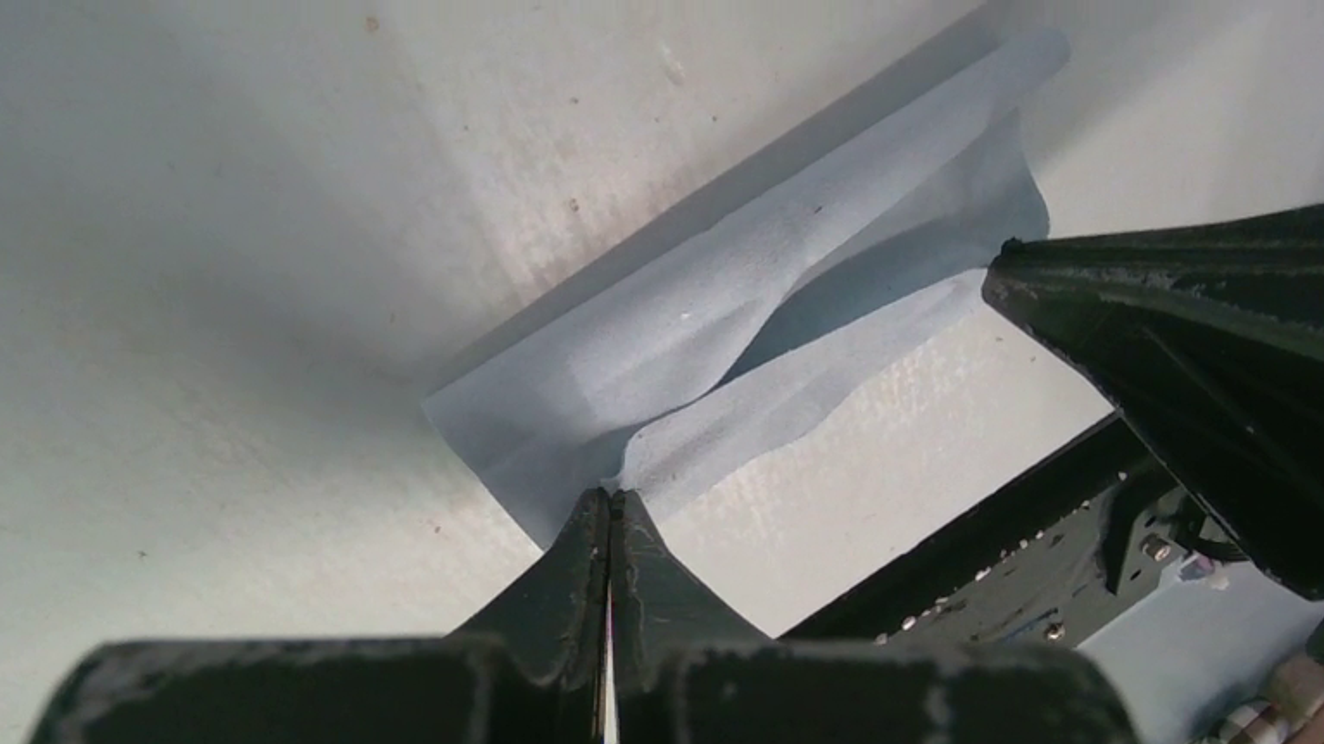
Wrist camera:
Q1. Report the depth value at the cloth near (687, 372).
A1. About 5.9 in.

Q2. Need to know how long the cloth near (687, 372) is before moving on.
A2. About 5.4 in.

